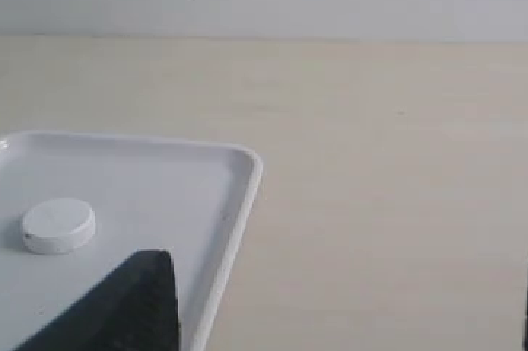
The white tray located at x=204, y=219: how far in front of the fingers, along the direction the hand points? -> 29.6 cm forward.
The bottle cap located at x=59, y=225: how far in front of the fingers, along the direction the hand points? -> 26.9 cm forward.
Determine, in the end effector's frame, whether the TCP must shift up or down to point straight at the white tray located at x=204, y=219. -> You'd move down.
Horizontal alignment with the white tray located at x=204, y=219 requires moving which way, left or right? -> Should be left.
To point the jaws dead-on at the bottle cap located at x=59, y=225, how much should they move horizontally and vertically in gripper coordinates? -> It's 16.5 cm left and 14.0 cm down.
